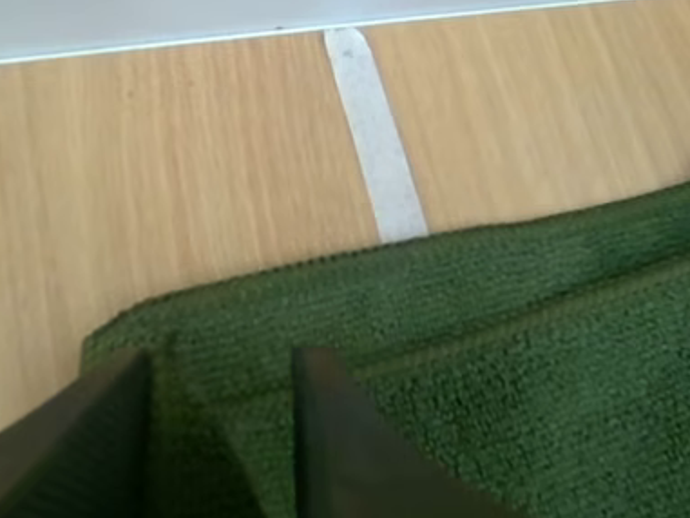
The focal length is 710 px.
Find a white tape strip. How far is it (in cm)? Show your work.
Pixel: (383, 156)
Endpoints: (346, 29), (405, 238)
Span in pixels = √((405 - 346)² + (238 - 29)²) = 217 px
True span ≈ 5.6 cm
Depth = focal length × true span / span in pixels = 710 × 5.6 / 217 = 18.3 cm
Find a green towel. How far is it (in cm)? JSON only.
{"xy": [640, 366], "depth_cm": 15.4}
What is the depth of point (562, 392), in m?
0.148
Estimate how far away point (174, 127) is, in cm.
16.5
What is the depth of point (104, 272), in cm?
15.1
